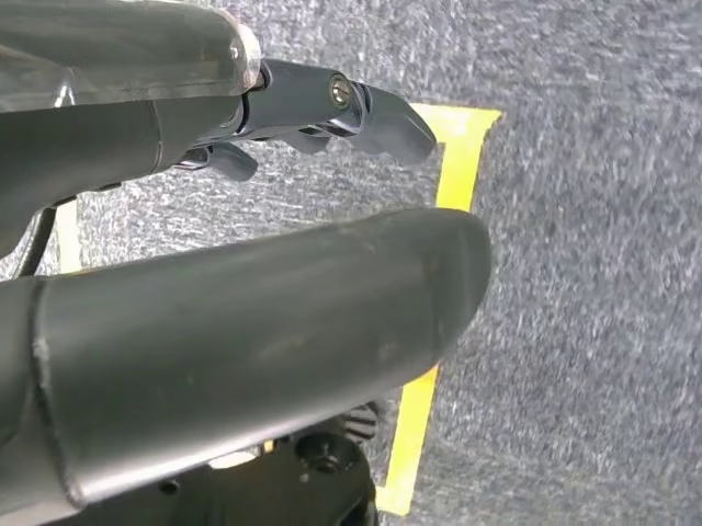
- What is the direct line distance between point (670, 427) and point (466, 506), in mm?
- 72 mm
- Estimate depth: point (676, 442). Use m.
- 0.152 m
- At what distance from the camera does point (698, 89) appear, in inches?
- 5.0 in
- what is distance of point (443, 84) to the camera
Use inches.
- 5.5 in
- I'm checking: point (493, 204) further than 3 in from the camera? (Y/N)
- Y
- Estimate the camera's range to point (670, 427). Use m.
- 0.152 m
